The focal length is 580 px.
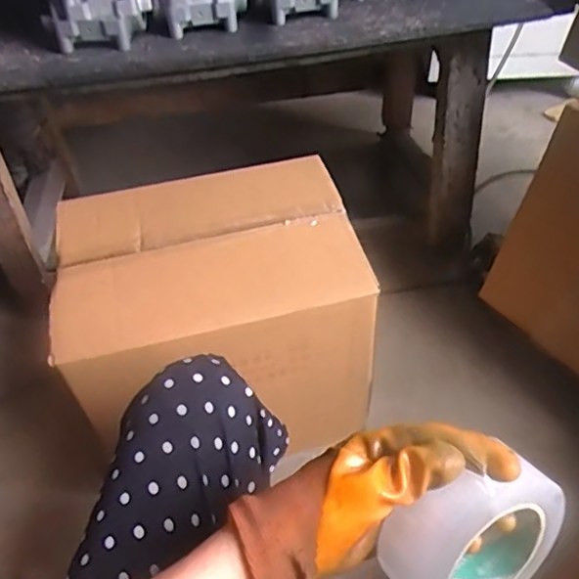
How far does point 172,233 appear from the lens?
0.741m

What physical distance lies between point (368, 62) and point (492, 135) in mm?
383

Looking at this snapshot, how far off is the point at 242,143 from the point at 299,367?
0.779 meters

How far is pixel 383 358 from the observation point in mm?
985

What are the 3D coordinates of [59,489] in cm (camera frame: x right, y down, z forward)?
(-34.5, 29.9, 87.4)

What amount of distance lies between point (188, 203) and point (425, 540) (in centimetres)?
53.8

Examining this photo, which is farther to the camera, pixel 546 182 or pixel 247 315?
pixel 546 182

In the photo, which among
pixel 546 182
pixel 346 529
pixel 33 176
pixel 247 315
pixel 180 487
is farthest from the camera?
pixel 33 176

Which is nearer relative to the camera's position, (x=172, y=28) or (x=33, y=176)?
(x=172, y=28)

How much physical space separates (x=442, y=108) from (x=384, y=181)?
0.491 metres

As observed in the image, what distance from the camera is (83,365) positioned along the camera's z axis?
24.62 inches

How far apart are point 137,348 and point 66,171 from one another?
758mm

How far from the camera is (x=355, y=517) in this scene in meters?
0.334

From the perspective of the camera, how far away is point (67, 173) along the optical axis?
1249 mm

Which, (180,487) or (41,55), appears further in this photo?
(41,55)

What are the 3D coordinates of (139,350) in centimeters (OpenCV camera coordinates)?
(-16.3, 6.6, 63.4)

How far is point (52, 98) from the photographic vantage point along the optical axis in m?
1.123

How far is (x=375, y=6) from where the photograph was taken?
91.7cm

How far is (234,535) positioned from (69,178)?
3.550 feet

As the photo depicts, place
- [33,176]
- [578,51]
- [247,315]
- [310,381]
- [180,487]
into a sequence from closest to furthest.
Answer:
[180,487] < [247,315] < [310,381] < [578,51] < [33,176]

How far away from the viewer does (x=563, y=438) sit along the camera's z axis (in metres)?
0.903

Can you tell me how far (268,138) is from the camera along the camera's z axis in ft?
4.549

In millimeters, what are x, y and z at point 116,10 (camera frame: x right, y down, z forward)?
(-251, -406, 850)
